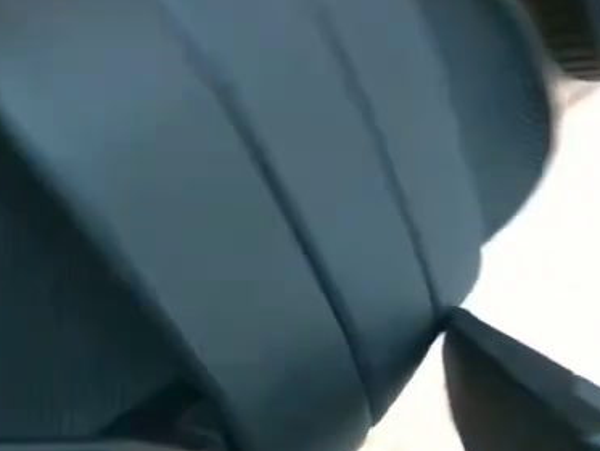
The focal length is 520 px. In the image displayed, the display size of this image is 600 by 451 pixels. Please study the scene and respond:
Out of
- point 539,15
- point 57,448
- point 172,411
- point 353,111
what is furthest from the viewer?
point 539,15

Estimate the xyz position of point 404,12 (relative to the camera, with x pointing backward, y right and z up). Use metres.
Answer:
(-0.094, 0.019, 0.038)

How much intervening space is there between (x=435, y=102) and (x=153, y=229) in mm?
58

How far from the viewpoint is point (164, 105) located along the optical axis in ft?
0.239

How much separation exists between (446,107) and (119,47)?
0.060 metres

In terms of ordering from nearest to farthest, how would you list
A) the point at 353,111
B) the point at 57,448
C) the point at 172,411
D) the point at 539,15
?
the point at 57,448, the point at 172,411, the point at 353,111, the point at 539,15

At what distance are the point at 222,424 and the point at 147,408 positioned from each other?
1.0 centimetres

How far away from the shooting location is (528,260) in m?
0.184

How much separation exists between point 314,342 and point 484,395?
2.8 cm

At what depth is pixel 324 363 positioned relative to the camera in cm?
8.2

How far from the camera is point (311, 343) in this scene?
0.081 m

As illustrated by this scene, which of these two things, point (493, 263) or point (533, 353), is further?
point (493, 263)

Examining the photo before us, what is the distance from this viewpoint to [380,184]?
8.9 centimetres

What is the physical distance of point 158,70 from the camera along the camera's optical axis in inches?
2.87

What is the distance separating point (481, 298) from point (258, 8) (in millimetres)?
133

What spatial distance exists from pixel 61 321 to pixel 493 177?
4.36 inches

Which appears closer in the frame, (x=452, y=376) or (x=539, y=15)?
(x=452, y=376)

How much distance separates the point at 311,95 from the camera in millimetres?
83

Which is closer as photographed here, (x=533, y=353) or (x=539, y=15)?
(x=533, y=353)

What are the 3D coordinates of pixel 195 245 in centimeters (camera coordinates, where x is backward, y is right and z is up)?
(-7.3, -1.4, -0.3)

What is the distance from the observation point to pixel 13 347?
4.29 inches

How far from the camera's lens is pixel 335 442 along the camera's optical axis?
0.085m

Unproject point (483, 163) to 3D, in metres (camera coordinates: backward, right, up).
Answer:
(-0.136, 0.048, 0.016)
